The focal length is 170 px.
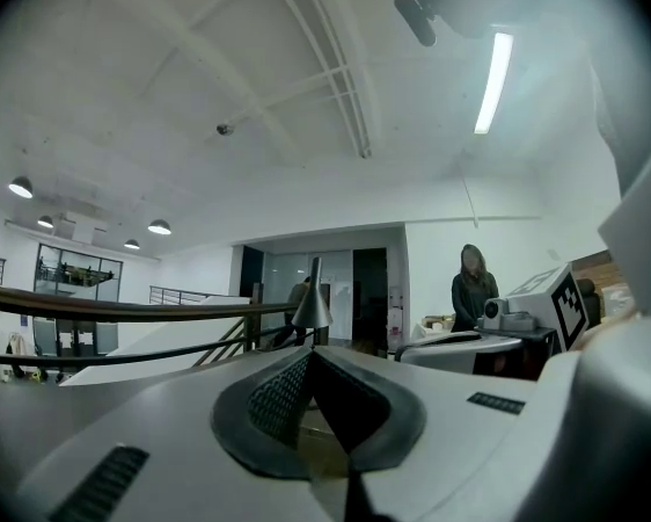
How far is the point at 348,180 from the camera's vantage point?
116.98 inches

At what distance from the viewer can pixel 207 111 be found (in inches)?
74.06

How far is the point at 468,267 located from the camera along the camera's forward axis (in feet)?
4.771

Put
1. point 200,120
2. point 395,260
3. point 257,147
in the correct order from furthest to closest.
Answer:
point 395,260 > point 257,147 > point 200,120

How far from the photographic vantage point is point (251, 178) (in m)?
3.702

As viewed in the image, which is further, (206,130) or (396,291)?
(396,291)

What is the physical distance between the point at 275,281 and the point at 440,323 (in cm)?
490.3

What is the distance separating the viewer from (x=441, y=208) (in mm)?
2370

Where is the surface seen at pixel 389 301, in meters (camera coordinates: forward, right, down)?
(3.752, 1.439, 0.890)

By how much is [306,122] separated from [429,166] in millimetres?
2156

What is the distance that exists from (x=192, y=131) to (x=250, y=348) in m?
3.566

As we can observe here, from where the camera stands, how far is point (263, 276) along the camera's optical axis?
5.467m

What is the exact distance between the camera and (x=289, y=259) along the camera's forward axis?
5.617m

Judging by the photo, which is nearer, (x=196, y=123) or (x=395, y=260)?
(x=196, y=123)

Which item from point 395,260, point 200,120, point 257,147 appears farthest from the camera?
point 395,260

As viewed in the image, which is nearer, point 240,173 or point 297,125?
point 297,125

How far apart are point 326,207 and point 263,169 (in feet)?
5.962

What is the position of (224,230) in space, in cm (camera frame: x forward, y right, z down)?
(384.5, -247.3, -75.9)

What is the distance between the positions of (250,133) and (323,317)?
10.988 feet

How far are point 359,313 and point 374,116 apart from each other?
171.85 inches

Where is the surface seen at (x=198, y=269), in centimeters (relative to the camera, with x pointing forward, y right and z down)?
(441.7, -373.1, 26.1)

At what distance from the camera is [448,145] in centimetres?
237.3

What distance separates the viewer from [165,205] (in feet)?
13.280
